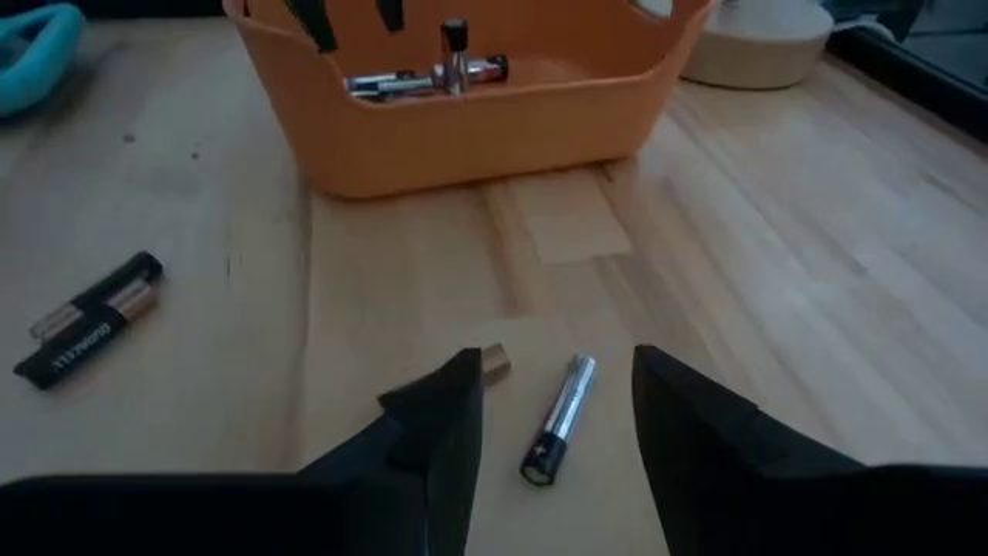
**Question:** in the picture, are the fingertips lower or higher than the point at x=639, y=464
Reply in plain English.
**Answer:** In the picture, the fingertips appear higher than the point at x=639, y=464.

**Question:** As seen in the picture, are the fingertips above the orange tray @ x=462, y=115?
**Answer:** No.

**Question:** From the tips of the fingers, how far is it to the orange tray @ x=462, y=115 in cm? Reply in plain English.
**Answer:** roughly 12.9 cm

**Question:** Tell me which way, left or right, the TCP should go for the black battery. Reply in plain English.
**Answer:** Left, judging by the image.

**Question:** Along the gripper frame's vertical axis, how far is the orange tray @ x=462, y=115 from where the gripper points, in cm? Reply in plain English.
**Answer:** Shift 4.7 cm up.

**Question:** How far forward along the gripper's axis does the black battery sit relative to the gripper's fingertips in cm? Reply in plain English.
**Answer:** Around 5.5 cm to go.

